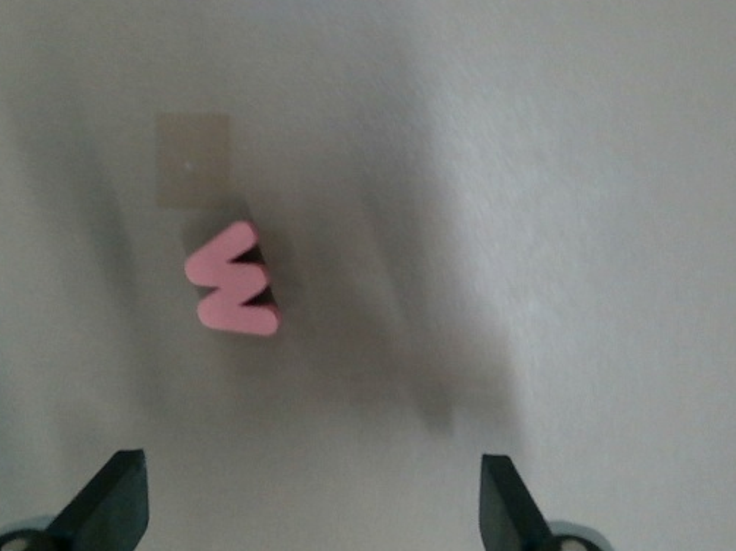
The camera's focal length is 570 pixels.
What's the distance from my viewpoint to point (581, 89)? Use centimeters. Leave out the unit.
17.5
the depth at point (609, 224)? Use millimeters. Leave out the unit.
181
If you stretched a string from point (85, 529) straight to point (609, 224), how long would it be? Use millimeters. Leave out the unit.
165
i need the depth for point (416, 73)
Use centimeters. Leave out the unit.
17.4
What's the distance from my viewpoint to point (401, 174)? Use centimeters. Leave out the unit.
17.9
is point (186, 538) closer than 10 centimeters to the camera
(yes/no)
no
